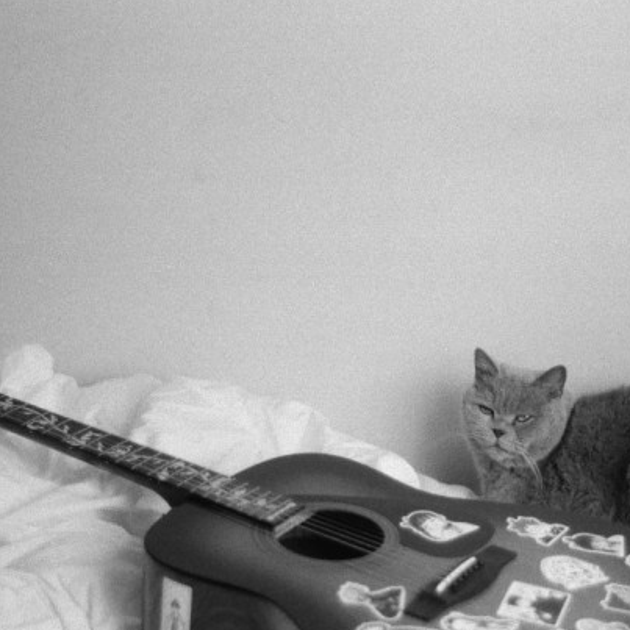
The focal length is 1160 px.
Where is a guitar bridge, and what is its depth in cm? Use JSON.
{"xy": [460, 583], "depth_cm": 106.7}
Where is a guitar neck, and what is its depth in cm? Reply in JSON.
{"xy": [77, 441], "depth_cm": 124.4}
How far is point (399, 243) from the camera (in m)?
1.483
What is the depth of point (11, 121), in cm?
146.8
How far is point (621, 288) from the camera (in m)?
1.477
